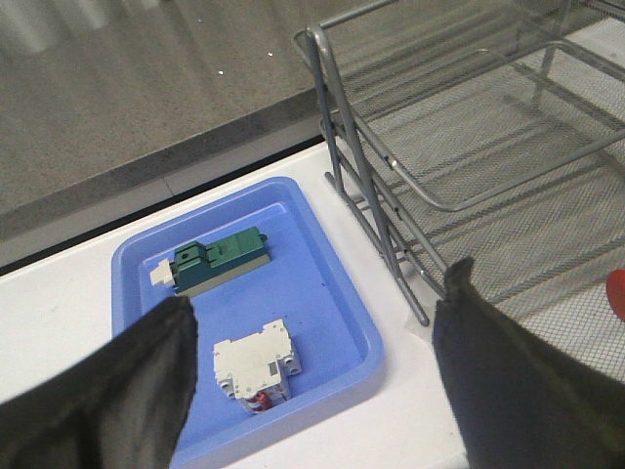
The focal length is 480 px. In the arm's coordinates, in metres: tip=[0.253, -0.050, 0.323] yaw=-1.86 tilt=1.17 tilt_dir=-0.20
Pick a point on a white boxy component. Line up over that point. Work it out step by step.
White boxy component: at (255, 363)
Where the gripper would land: below the image
Gap right in the image ≈ -0.101 m
Gap up in the image ≈ 0.161 m
Image right, in the arm's axes = (cos(yaw), sin(yaw)) = (cos(-1.86), sin(-1.86)) = (-0.285, -0.958)
Image up, in the arm's axes = (-sin(yaw), cos(yaw)) = (0.958, -0.285)
Move = gap right × image right + gap up × image up = -0.101 × (-0.285, -0.958) + 0.161 × (0.958, -0.285) = (0.183, 0.051) m
Target = tip + move = (0.253, -0.050) + (0.183, 0.051) = (0.436, 0.001) m
Distance to move = √(0.183² + 0.051²) = 0.190 m
Lined up to begin with (within 0.02 m)? 0.190 ≥ 0.02, so no
